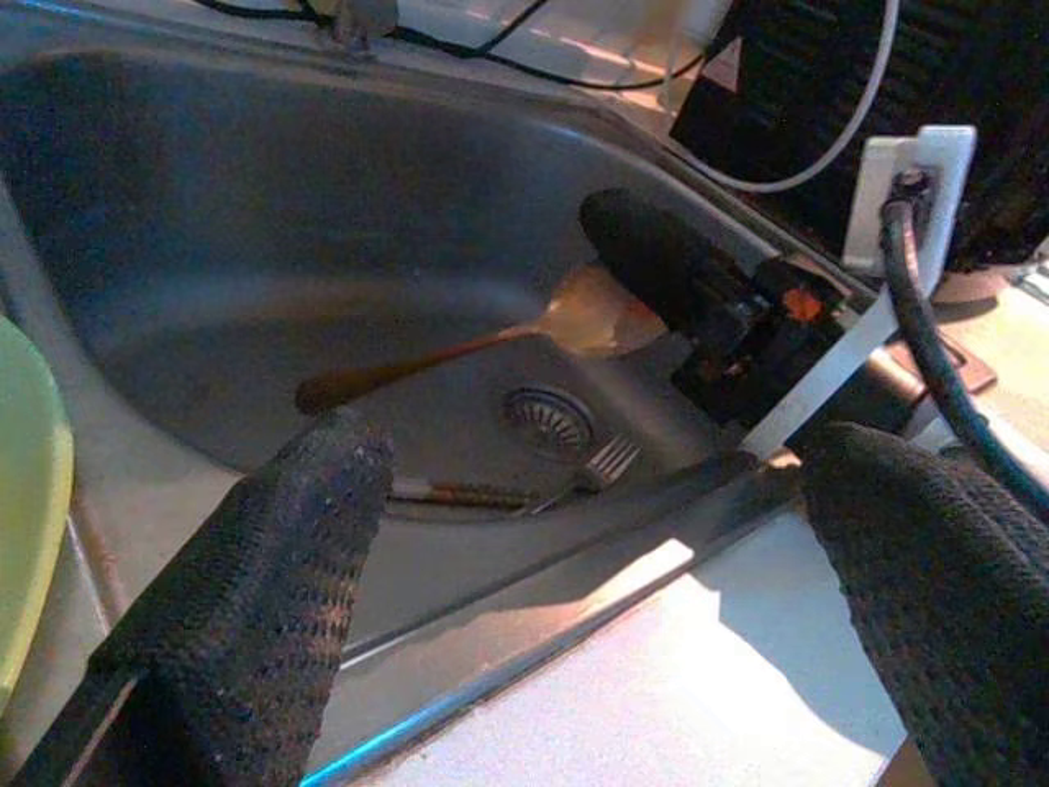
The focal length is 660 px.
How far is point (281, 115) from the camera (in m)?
0.428
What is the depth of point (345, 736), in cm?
14.2
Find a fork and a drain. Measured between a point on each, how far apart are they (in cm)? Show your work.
Fork: at (617, 454), depth ≈ 56.9 cm
Drain: at (548, 418), depth ≈ 57.9 cm
Difference in the image plane ≈ 6.6 cm
Depth difference = 57.9 - 56.9 = 1.0 cm
Straight-line distance = √(difference in the image plane² + depth difference²) = √(6.6² + 1.0²) = 6.7 cm
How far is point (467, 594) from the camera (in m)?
0.182
